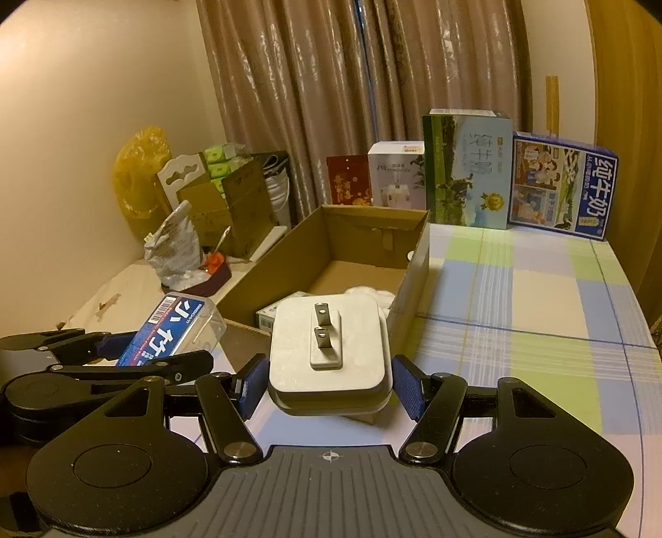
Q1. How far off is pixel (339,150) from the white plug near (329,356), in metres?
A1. 1.762 metres

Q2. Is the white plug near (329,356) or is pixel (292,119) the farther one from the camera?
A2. Pixel (292,119)

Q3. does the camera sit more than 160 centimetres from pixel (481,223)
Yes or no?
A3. No

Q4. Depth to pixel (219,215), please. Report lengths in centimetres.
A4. 125.6 centimetres

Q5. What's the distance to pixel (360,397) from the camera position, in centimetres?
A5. 11.8 centimetres

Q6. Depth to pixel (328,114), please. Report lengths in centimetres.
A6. 155.1 centimetres

